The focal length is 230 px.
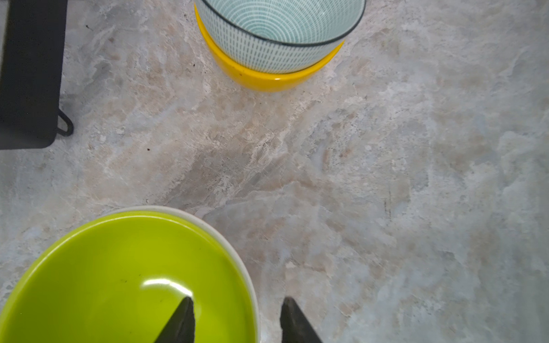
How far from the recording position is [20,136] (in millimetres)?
136

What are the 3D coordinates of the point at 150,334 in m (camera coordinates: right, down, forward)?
(-0.078, 0.095, 0.129)

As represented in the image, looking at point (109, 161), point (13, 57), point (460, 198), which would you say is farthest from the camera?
point (460, 198)

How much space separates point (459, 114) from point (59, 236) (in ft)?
1.264

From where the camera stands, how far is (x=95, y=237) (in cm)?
10.5

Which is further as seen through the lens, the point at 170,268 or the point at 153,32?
the point at 153,32

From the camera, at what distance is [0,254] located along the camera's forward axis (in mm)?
154

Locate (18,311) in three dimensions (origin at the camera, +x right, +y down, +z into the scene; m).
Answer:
(-0.117, 0.060, 0.086)

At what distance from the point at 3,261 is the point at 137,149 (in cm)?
13.7

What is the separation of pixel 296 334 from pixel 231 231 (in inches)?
5.02

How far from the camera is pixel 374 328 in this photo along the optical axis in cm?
20.5

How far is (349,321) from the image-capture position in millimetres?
202

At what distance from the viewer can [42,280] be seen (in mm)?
93

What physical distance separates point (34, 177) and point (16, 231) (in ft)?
0.143

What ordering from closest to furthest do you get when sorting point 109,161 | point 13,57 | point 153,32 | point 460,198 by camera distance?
1. point 13,57
2. point 109,161
3. point 153,32
4. point 460,198

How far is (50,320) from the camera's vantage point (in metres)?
0.098

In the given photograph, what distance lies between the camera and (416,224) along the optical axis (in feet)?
0.753

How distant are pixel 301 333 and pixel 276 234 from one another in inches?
5.05

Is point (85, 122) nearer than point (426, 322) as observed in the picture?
Yes

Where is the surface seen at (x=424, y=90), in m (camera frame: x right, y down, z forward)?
(0.146, -0.074, 0.256)

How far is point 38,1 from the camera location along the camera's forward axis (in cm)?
14.9

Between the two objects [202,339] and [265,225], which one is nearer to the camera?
[202,339]

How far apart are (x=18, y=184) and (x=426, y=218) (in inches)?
14.31
